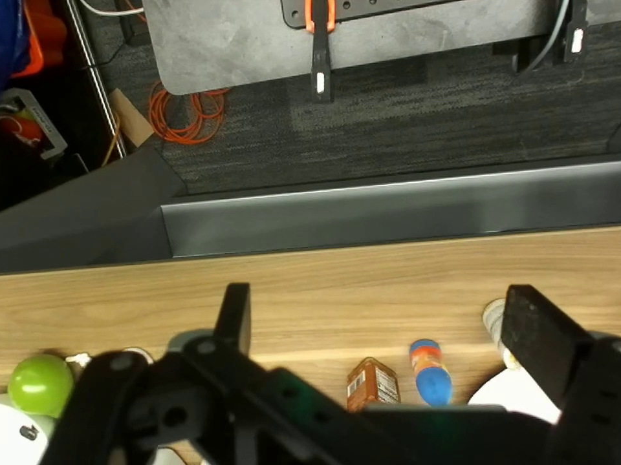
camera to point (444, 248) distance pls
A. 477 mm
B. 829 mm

A.

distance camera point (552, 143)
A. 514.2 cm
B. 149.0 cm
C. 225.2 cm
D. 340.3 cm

B.

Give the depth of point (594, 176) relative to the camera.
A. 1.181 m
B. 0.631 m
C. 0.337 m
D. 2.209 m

A.

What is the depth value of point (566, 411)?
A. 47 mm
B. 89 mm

B.

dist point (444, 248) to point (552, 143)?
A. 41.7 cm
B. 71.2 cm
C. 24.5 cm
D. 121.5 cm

D.

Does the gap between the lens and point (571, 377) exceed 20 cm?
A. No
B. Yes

A.

